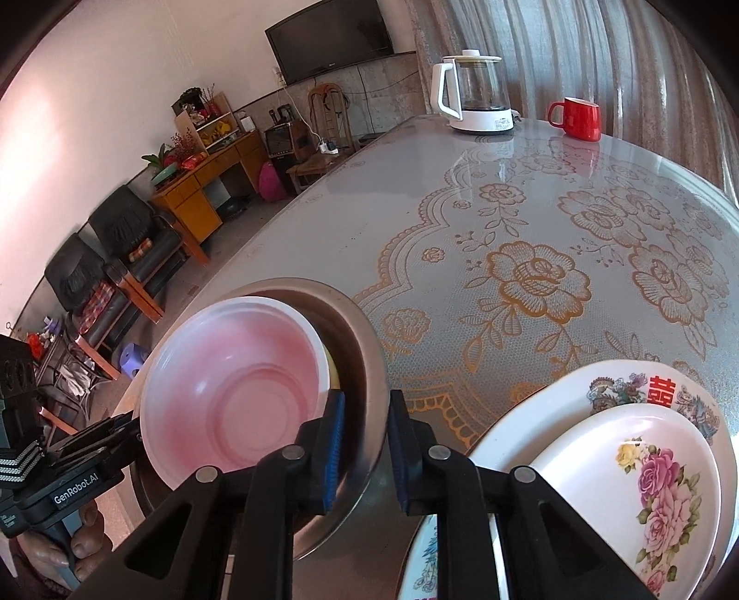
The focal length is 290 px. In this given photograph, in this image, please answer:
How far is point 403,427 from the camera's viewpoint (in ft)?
0.30

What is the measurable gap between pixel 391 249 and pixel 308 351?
151 millimetres

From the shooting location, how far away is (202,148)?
2047 mm

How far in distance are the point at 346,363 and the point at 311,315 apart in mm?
43

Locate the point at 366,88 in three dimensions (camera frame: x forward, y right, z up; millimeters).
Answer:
(1507, 27, 1664)

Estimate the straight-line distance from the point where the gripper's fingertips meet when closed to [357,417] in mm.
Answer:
17

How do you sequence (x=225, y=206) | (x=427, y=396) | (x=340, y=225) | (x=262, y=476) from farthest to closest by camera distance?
1. (x=225, y=206)
2. (x=340, y=225)
3. (x=427, y=396)
4. (x=262, y=476)

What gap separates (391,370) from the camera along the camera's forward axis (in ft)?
0.58

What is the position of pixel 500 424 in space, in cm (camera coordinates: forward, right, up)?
(10.1, 5.6, -4.2)

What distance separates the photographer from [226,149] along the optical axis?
2062mm

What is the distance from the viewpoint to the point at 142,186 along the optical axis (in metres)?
1.85

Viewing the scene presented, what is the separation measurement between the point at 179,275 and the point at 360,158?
252.1 cm

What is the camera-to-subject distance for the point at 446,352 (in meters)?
0.18

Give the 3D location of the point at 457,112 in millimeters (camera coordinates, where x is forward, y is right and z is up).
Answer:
(399, 176, 389)

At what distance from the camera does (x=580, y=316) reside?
160mm

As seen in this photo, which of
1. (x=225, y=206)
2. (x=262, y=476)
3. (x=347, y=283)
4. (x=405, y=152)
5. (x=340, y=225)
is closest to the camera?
(x=262, y=476)

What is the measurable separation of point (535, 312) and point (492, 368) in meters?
0.06

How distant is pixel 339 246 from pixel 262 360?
0.16 meters

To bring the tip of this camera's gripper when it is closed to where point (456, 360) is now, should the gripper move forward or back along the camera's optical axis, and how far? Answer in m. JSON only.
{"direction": "forward", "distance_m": 0.041}

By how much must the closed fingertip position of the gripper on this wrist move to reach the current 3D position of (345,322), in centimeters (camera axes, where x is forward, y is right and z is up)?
(1.1, -1.0, 3.7)

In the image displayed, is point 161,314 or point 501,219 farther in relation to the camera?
point 161,314

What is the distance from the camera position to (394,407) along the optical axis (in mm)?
103

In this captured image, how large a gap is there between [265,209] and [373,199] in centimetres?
249.9

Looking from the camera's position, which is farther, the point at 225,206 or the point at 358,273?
the point at 225,206

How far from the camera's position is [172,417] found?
0.448 feet

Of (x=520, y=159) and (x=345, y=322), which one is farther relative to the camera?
(x=520, y=159)

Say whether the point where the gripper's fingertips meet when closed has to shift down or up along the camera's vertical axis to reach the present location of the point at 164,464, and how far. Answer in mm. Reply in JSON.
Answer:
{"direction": "down", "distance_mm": 35}
